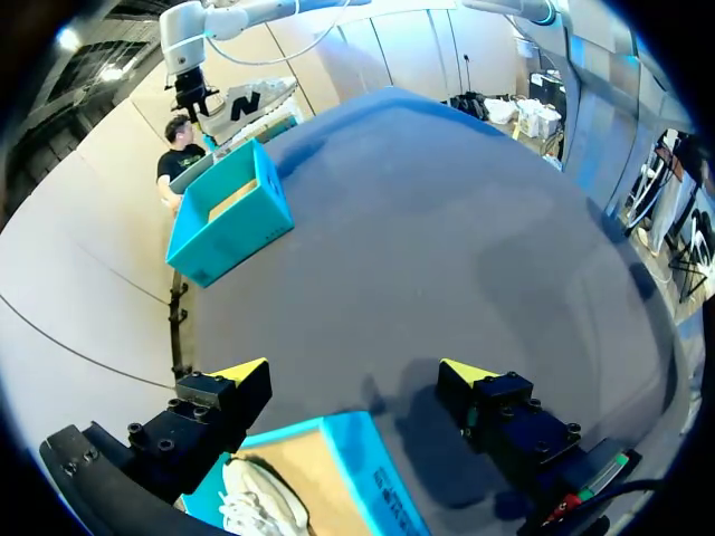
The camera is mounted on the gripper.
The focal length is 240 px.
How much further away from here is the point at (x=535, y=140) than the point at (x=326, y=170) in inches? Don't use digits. Thirty-five inches
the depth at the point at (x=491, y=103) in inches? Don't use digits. Sixty-four inches
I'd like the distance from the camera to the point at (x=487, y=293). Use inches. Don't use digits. Thirteen inches
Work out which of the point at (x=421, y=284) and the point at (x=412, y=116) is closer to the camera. The point at (x=421, y=284)
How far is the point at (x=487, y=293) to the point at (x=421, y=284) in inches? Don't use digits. Four inches
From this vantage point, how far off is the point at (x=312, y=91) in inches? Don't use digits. Sixty-seven inches
